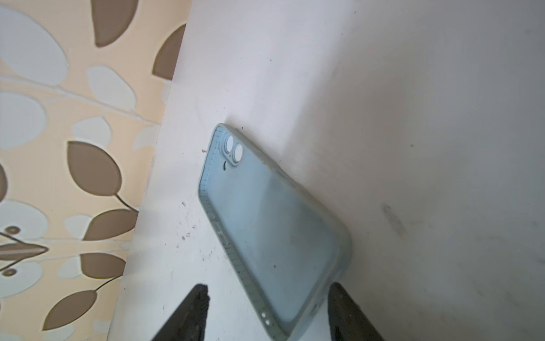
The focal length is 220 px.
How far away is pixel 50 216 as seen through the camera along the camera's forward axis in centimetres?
38.6

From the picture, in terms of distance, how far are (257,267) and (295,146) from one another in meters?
0.081

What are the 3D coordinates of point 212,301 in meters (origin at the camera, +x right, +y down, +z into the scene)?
(-0.052, 0.107, 0.189)

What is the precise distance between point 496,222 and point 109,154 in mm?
493

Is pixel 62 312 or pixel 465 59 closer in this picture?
pixel 465 59

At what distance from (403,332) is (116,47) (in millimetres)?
454

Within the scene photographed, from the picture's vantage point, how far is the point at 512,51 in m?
0.073

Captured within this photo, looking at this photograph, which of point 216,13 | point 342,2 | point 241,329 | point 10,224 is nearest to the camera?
point 342,2

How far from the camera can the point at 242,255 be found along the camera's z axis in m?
0.165

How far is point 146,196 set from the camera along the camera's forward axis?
405 mm

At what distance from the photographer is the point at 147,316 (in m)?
0.316

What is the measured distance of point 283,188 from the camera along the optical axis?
0.139 metres

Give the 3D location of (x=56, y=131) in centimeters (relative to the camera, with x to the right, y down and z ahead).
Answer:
(-34.4, -5.8, 33.9)

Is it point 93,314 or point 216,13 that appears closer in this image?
point 216,13

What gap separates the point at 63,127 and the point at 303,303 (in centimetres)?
43.7

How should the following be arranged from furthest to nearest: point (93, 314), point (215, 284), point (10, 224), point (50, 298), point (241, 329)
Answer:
point (93, 314) → point (50, 298) → point (10, 224) → point (215, 284) → point (241, 329)

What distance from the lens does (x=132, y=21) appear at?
1.091 ft

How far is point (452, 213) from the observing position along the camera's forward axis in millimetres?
79

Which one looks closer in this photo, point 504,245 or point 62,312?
point 504,245

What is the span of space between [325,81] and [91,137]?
41.8cm

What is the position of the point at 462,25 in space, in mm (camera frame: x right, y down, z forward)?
(71, -51, 84)

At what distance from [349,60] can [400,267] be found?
0.315ft

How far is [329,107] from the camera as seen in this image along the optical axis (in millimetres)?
123
